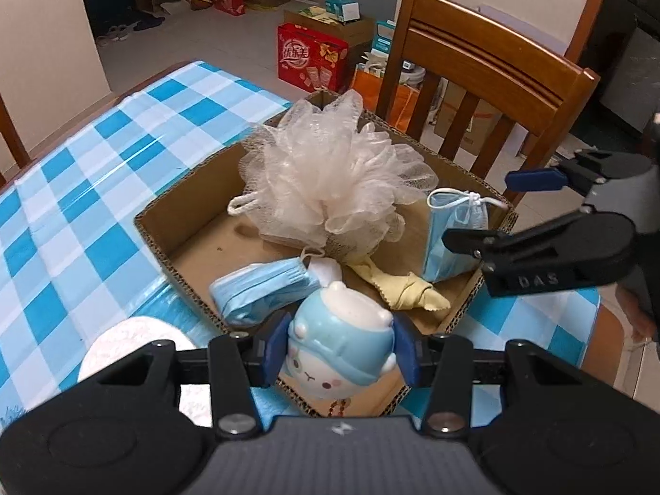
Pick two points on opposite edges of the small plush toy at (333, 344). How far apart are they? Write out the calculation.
Real size ~ 4.7 cm
Endpoints: (291, 375), (383, 308)
Apparent size = sqrt((383 - 291)**2 + (375 - 308)**2) = 114 px
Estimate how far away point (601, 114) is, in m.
2.02
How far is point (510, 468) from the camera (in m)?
0.04
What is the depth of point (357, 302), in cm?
14.0
